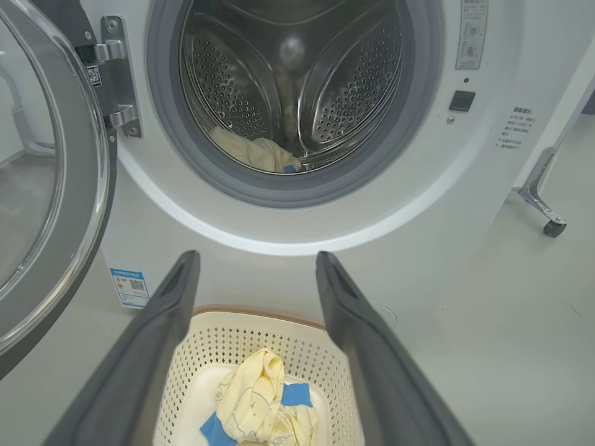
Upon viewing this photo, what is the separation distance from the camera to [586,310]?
0.782 m

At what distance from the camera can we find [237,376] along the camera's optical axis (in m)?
0.472

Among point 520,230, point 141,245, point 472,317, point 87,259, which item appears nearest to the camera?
point 87,259

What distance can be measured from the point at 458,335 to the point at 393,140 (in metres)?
0.494

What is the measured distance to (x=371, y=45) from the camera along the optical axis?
0.361 m

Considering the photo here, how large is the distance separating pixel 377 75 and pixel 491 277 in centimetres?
67.6

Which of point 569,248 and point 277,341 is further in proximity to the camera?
point 569,248

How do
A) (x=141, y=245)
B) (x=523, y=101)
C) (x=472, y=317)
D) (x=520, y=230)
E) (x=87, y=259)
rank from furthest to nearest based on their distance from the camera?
(x=520, y=230) > (x=472, y=317) > (x=141, y=245) > (x=523, y=101) > (x=87, y=259)

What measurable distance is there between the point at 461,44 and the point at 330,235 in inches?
10.83

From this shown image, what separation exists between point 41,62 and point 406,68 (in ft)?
1.168

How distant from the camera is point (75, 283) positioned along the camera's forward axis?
227 millimetres

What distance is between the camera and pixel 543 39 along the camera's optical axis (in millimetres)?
301

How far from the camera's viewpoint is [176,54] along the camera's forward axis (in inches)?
13.07

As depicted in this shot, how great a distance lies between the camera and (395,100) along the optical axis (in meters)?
0.370

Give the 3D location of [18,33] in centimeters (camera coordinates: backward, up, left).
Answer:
(-19.9, 15.0, 21.8)

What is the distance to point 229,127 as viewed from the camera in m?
0.437

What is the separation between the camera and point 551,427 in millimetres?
546

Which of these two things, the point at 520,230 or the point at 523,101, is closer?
the point at 523,101

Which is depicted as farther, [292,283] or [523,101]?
[292,283]

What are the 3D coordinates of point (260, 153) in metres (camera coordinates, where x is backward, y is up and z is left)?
(-0.446, 0.103, 0.056)

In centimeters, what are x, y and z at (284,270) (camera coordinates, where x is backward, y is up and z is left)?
(-49.1, -7.6, 2.1)

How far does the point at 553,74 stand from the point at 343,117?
0.219 m

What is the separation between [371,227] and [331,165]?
4.15 inches
